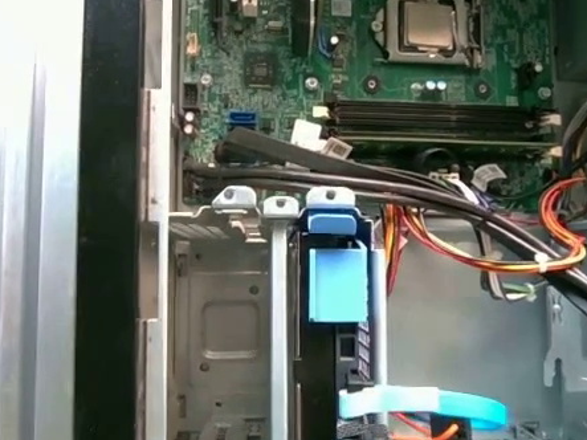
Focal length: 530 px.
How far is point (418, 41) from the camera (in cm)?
33.8
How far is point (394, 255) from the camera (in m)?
0.278
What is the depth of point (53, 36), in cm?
33.6
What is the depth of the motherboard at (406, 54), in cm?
35.1
